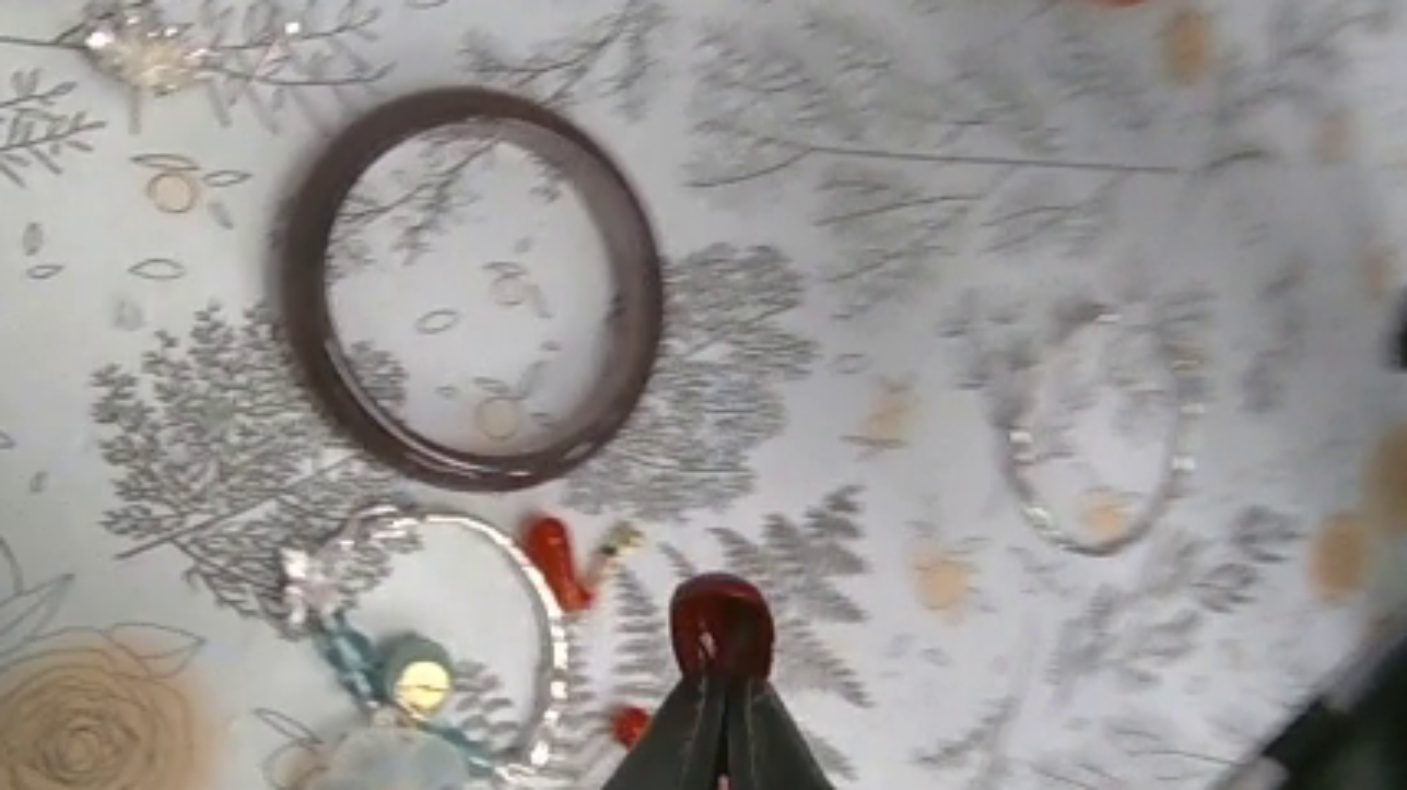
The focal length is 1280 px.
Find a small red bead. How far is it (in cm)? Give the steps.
Location: (719, 621)
Endpoints: (670, 627), (772, 627)
Size in the image = 772 - 670 = 102 px
Real size ≈ 1.1 cm
Distance = focal length * real size / size in the image = 1280 * 1.1 / 102 = 13.8 cm
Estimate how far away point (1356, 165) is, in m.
0.39
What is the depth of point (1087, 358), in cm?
34.0
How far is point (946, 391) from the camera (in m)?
0.32
